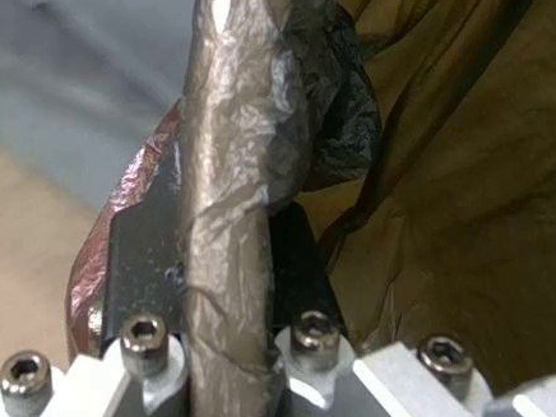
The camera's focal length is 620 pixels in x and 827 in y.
Say which is nearer to the lens: the spot at (63,140) or the spot at (79,12). Return JSON.

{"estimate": "spot at (79,12)"}

How far away does the spot at (95,168) sit from the point where this was shot (inches)? Return JSON.

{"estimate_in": 29.0}

Which of the spot at (36,79) and the spot at (37,203) is at the greater distance from the camera? Return JSON.

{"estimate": "spot at (37,203)"}

Distance, the spot at (79,12) to the spot at (95,168) (inches)? Return JSON.

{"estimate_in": 7.0}

Between the spot at (37,203) and the spot at (63,140), what's the distance (inches)? Return JSON.

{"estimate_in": 5.2}

